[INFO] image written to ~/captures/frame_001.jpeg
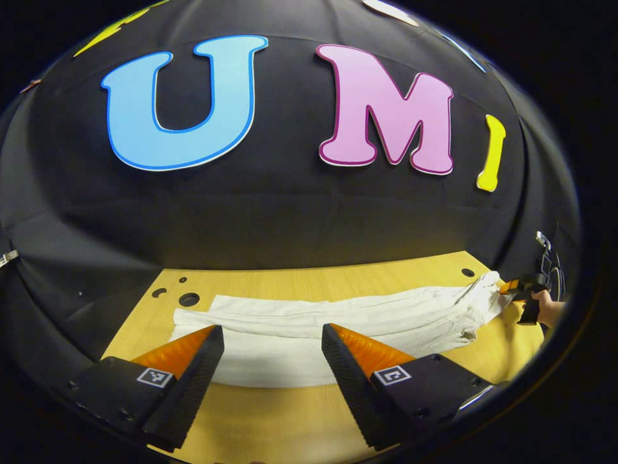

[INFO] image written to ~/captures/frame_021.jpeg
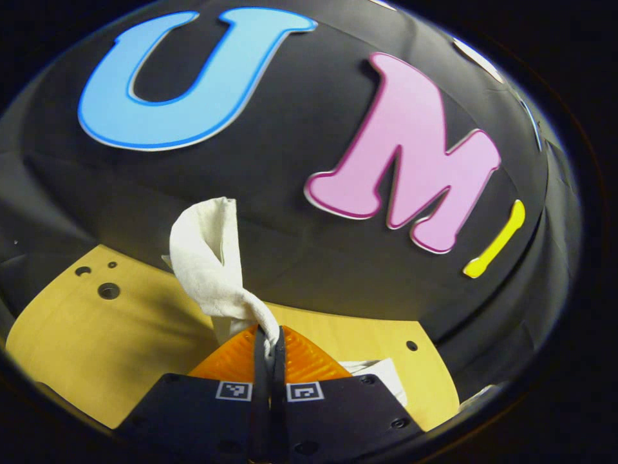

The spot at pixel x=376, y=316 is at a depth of 52.9 cm.
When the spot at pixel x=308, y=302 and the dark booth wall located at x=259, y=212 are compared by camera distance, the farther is the spot at pixel x=308, y=302.
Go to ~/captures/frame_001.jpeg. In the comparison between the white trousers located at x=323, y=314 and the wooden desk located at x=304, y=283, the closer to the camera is the white trousers.
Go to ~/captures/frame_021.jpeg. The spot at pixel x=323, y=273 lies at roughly 37.9 cm from the camera.
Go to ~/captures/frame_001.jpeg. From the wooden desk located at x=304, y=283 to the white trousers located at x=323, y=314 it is 12.3 cm.
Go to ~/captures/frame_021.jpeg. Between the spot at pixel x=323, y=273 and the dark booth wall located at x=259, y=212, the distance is 18.2 cm.
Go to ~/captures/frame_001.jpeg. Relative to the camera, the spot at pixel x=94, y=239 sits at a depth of 32.8 cm.
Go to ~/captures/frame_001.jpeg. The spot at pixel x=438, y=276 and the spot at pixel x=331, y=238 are 37.6 cm apart.
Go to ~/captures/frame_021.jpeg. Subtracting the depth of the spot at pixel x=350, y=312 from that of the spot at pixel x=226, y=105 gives -32.0 cm.
